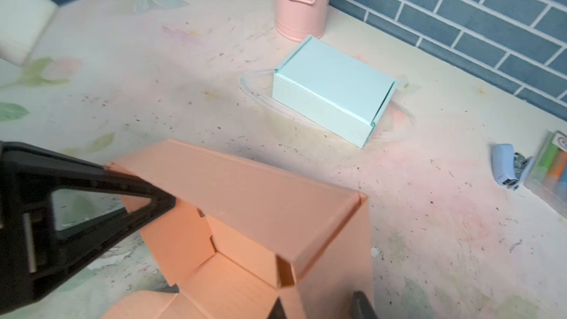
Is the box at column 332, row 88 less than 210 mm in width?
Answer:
Yes.
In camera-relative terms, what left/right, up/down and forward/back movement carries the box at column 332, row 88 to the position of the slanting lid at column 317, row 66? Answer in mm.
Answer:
left: 20; up: 34; forward: 17
